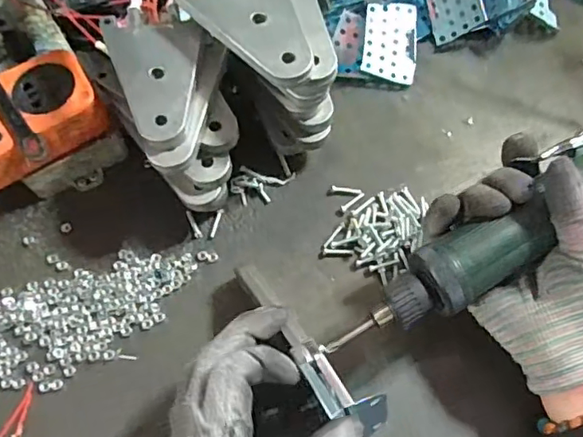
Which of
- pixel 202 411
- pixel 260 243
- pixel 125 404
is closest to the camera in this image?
pixel 202 411

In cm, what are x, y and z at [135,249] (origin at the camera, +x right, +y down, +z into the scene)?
(-11.2, 2.3, 41.4)

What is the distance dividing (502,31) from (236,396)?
15.69 inches

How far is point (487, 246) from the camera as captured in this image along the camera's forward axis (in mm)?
303

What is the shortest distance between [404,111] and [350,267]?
148 mm

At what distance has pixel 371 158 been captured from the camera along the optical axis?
0.442 metres

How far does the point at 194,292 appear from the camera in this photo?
396mm

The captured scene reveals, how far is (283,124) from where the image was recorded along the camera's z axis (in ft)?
1.389

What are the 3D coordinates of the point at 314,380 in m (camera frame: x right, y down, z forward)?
(0.013, 0.086, 0.292)

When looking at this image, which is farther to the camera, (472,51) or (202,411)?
(472,51)

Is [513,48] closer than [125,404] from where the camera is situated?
No

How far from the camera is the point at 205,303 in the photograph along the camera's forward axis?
39.2 centimetres

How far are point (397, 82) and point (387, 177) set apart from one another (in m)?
0.089

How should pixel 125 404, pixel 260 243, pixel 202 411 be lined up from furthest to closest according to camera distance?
pixel 260 243 → pixel 125 404 → pixel 202 411

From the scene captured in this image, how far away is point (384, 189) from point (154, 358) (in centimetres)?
20.4

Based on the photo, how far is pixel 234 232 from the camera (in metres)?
0.417

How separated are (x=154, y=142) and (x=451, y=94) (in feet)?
0.832

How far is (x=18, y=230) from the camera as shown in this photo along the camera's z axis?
42.9 cm

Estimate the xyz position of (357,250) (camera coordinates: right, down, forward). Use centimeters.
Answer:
(4.8, 2.3, 39.9)

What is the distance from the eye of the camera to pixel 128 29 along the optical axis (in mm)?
382

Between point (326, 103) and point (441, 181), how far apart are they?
0.350 ft

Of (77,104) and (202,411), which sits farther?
(77,104)

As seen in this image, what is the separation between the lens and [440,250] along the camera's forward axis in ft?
1.008
